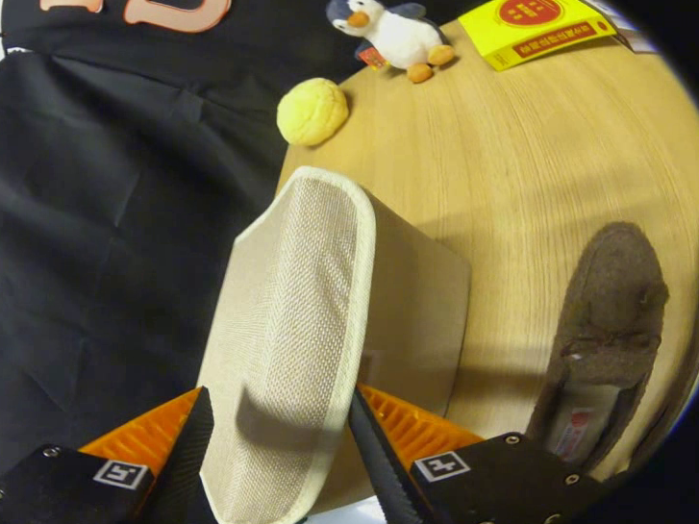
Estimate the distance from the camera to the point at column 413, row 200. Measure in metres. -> About 0.42 m
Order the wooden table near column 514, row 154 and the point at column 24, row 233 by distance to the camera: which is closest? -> The wooden table near column 514, row 154
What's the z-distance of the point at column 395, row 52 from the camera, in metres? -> About 0.42 m
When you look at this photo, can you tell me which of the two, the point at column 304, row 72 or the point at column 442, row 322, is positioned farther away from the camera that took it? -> The point at column 304, row 72
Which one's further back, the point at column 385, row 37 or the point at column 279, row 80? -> The point at column 279, row 80
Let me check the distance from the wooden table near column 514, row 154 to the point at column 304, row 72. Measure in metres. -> About 0.77 m
